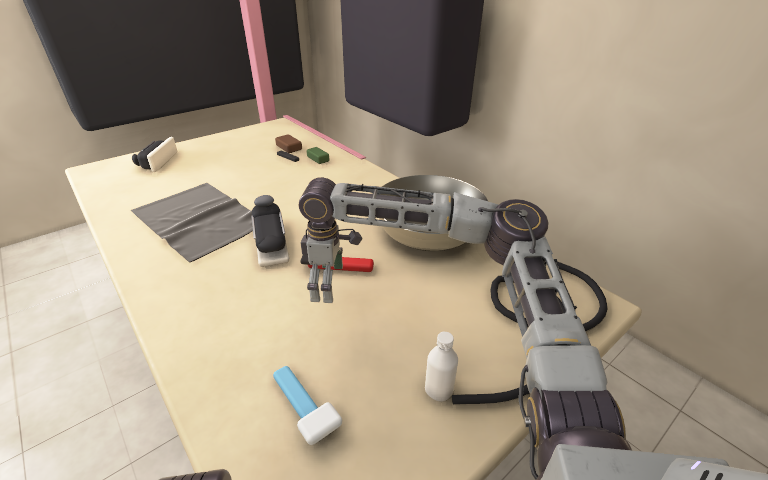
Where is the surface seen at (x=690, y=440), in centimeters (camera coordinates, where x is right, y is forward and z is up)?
(118.7, 158.9, -77.6)

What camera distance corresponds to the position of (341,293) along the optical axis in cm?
116.0

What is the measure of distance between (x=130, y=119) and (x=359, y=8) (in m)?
1.44

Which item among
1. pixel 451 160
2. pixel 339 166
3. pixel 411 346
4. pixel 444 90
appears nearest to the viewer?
pixel 411 346

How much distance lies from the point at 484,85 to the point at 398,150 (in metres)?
0.88

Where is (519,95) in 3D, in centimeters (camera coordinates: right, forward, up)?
(66.3, 200.9, 70.7)

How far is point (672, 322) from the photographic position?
72.29 inches

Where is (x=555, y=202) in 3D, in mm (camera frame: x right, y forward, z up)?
(866, 2073, 189)

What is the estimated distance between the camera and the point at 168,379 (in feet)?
3.04

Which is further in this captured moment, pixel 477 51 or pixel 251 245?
pixel 477 51

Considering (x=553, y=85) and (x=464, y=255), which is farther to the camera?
(x=553, y=85)

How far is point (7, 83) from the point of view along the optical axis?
225.4 cm

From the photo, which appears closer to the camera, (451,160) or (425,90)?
(425,90)

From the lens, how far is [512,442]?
32.26 inches

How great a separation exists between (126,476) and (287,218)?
1088 mm

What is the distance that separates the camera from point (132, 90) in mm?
2299

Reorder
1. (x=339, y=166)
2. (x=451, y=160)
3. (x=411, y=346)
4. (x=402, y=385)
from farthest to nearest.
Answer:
1. (x=451, y=160)
2. (x=339, y=166)
3. (x=411, y=346)
4. (x=402, y=385)

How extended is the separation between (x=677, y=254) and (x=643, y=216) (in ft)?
0.66

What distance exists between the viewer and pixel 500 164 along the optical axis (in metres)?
2.25

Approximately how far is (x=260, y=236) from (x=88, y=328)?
4.639 feet

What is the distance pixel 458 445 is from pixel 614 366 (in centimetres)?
140.3

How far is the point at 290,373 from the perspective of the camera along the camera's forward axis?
0.92m

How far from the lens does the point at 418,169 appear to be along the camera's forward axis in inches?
110.34
